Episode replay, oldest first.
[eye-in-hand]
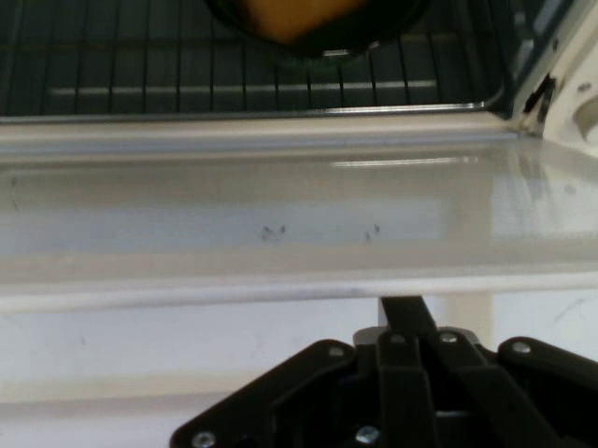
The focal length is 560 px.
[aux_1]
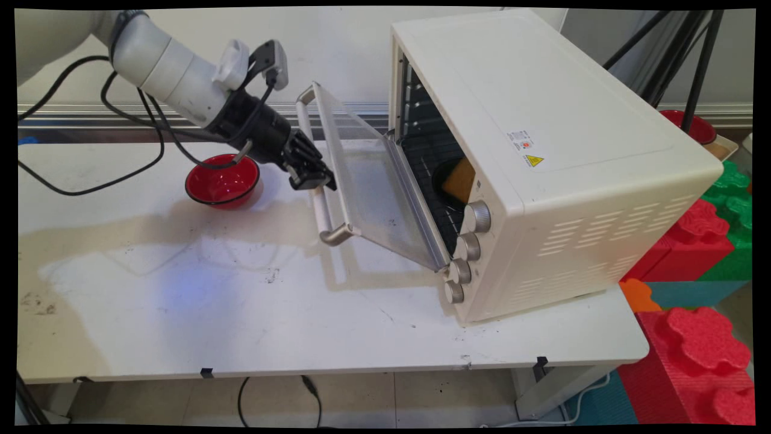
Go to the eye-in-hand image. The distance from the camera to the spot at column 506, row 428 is 3.8 in.
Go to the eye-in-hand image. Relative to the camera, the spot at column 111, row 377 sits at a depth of 14.7 in.
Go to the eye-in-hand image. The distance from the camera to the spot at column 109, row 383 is 14.7 in.
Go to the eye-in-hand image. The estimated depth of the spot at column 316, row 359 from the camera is 5.1 in.
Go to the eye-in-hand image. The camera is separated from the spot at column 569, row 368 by 5.0 in.
